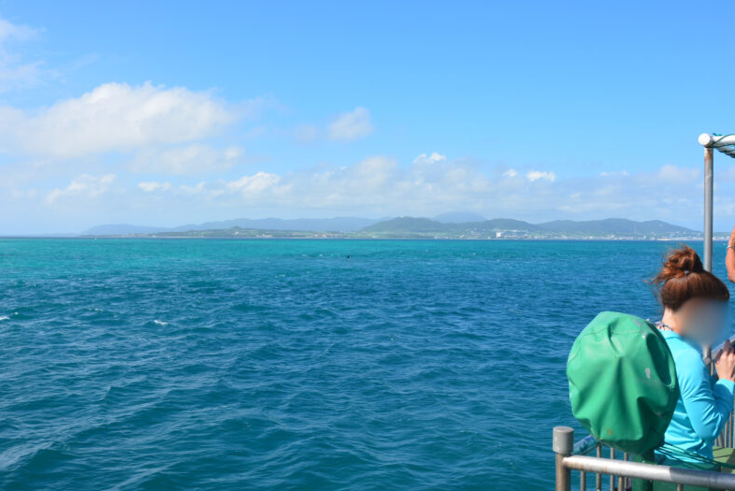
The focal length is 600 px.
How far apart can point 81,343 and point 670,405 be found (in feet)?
96.4

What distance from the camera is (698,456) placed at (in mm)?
3361

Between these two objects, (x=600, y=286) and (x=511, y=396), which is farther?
(x=600, y=286)

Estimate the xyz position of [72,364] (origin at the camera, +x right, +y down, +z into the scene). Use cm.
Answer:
(-1131, 456, 2352)

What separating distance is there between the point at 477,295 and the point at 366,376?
31.7m

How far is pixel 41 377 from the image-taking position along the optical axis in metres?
21.2

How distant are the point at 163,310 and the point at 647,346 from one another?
133 ft

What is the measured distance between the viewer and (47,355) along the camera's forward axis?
82.8ft

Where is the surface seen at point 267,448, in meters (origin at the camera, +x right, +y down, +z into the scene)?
(-2.26, 4.62, 13.84)

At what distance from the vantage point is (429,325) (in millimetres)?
32547

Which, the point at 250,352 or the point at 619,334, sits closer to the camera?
the point at 619,334

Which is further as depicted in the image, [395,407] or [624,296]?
[624,296]

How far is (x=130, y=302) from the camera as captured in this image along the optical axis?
45.6 m

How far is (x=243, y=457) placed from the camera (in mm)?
13236

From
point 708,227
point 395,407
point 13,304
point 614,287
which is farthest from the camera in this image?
point 614,287

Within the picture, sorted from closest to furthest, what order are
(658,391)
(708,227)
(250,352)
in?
(658,391)
(708,227)
(250,352)

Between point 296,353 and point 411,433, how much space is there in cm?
1126

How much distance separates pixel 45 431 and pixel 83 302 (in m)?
33.1

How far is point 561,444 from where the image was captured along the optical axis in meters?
3.28

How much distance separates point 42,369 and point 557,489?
2333 cm

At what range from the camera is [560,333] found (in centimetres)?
3021

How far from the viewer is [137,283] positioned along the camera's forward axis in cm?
6402

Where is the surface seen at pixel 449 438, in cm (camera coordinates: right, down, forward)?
(193, 453, 1419)
